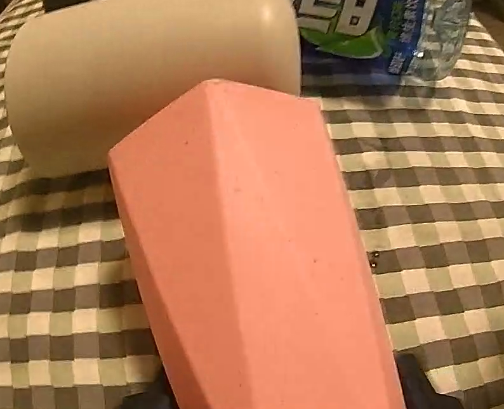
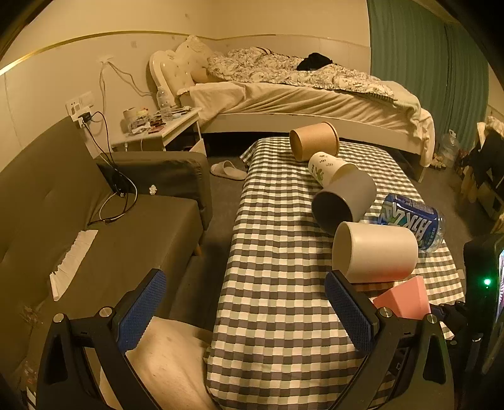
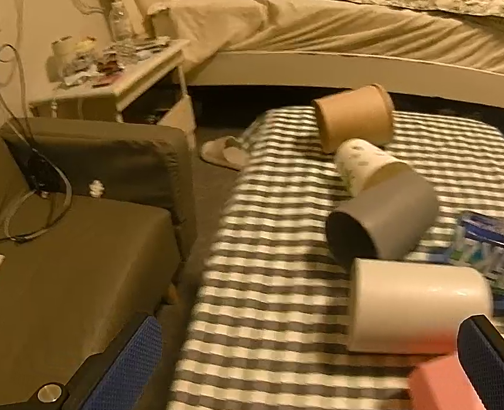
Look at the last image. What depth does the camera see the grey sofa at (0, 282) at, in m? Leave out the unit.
0.63
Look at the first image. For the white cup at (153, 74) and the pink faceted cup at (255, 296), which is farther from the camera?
white cup
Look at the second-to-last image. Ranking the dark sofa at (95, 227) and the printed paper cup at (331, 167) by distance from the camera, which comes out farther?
dark sofa
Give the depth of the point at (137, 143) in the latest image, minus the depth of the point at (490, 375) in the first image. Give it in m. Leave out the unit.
0.62
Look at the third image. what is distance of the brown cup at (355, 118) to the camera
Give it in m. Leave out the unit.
0.43
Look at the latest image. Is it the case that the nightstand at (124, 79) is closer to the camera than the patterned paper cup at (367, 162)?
Nope.
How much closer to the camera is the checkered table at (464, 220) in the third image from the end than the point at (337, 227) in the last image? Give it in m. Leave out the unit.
0.18
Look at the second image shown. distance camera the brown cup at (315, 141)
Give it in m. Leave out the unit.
0.36
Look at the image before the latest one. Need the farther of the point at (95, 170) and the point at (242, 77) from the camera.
point at (242, 77)
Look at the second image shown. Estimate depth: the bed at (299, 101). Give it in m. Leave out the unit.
1.05
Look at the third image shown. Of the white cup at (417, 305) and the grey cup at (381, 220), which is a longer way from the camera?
grey cup
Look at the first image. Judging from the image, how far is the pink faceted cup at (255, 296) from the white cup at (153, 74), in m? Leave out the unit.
0.08
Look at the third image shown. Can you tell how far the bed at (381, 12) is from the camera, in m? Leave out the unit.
1.09
